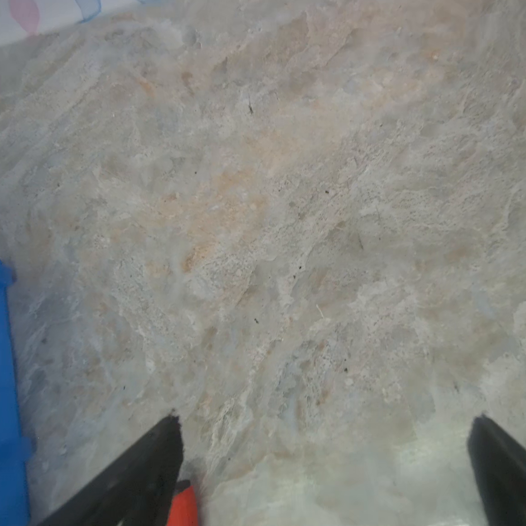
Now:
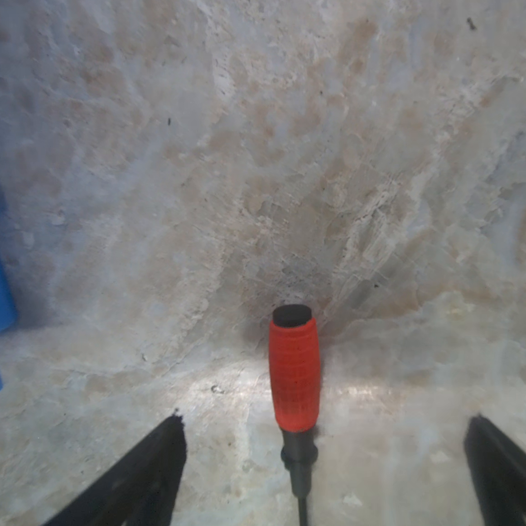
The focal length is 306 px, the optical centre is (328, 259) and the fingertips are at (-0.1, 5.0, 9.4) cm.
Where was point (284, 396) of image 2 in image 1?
out of view
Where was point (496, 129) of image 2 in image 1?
[275, 364]
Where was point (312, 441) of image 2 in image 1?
out of view
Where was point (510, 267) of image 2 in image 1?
[296, 434]
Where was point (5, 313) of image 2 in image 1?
[22, 519]
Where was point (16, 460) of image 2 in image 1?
out of view
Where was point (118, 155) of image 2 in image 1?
[98, 409]
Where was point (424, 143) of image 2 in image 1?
[244, 377]
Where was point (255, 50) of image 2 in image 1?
[164, 347]
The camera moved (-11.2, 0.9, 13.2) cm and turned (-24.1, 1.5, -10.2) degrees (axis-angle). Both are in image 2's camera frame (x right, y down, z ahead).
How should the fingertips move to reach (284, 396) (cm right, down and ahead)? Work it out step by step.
Same point in image 1: out of view, so can't triangulate
Estimated depth ~ 11.1 cm
Right of the camera ~ -1.6 cm
Down from the camera ~ 4.7 cm
From the fingertips = (right, down, depth) - fingertips = (-1.6, 4.7, 11.1) - (-0.1, 5.0, 9.4) = (-1.5, -0.3, 1.7) cm
Between the fingers? no
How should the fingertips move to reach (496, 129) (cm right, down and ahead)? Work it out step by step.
Same point in image 1: (275, 364)
Lens distortion: small
With the camera's turn undone = (275, 364) rotated by (24.1, -1.5, 10.2) degrees = (263, 221)
Shift in x = 263 - 496 = -233 px
Pixels from centre = 263 - 328 = -65 px
Depth = (focal length * move right - pixels from centre * move ahead) / shift = (306 * (-11.2) - (-65) * 13.2) / (-233) = (-3427.2 - (-858)) / (-233) = -2569.2 / (-233) = 11.0 cm
Right of the camera ~ 6.1 cm
Down from the camera ~ -4.4 cm
From the fingertips = (right, down, depth) - fingertips = (6.1, -4.4, 11.0) - (-0.1, 5.0, 9.4) = (6.2, -9.4, 1.6) cm
Between the fingers? no
